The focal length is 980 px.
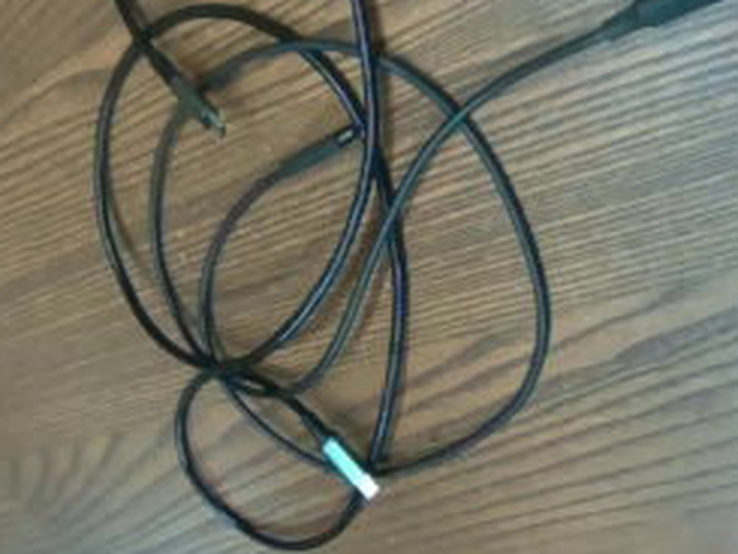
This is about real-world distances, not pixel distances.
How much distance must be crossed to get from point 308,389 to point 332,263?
0.209 feet

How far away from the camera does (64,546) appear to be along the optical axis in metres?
0.560

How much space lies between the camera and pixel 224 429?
0.456m

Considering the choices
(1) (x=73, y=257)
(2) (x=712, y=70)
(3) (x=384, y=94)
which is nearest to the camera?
(2) (x=712, y=70)

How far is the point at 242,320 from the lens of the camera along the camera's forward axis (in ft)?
1.382

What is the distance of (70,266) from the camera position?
0.461 metres

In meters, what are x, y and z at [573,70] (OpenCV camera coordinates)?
(0.064, -0.065, 0.309)

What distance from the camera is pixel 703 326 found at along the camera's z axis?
1.058ft

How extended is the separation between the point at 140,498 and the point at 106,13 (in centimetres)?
25.0

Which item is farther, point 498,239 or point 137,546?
point 137,546

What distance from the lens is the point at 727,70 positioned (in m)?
0.288

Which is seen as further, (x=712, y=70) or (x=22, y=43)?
(x=22, y=43)

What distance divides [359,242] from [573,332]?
0.286 ft

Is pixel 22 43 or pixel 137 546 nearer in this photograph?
pixel 22 43

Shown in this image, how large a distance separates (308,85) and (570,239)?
0.110 meters

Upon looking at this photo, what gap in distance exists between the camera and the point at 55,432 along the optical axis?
1.705ft

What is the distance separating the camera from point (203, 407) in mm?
457

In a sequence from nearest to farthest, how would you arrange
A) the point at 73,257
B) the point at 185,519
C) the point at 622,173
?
1. the point at 622,173
2. the point at 73,257
3. the point at 185,519

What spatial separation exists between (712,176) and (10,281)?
1.120 ft

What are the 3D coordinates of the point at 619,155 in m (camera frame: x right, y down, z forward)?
(0.080, -0.039, 0.313)

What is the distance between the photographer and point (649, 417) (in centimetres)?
34.5

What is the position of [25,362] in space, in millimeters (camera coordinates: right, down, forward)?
(-180, 45, 509)

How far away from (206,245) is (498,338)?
132 millimetres
